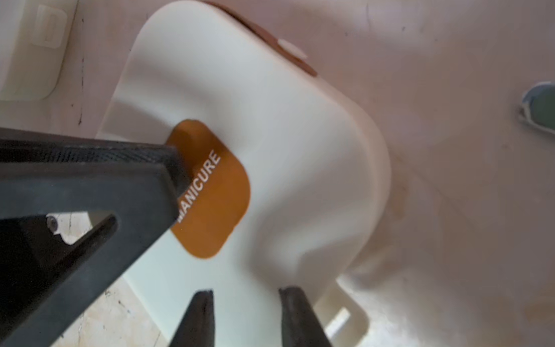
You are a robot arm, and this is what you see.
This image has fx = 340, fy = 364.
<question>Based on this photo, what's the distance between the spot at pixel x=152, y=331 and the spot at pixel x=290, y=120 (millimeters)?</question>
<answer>Roughly 133 millimeters.</answer>
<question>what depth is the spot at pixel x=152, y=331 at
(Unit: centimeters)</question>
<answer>Roughly 17.7 centimeters.</answer>
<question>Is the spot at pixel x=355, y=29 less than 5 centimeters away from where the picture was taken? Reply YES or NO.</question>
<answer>NO.</answer>
